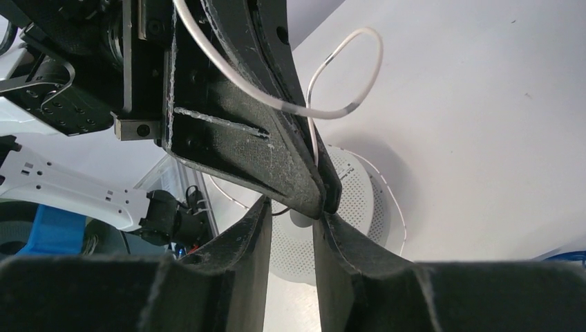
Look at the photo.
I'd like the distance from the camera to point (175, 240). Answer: 56.5 cm.
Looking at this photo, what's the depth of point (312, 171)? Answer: 10.2 cm.
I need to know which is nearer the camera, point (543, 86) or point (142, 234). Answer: Point (543, 86).
